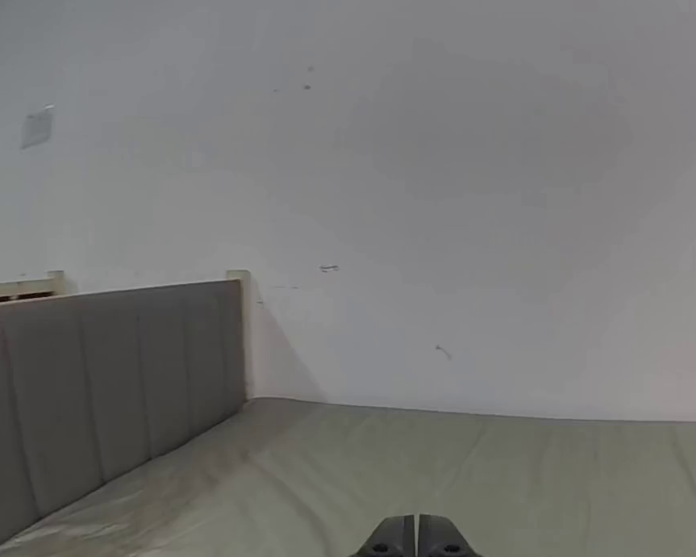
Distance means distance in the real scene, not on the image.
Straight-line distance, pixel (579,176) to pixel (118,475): 131.4 cm.
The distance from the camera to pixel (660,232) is 105.4 cm.
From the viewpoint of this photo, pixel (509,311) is 118.3 cm away.
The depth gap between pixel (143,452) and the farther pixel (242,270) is 53.5 cm.
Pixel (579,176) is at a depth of 111.9 cm.
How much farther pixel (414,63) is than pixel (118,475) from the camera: 44.8 cm.
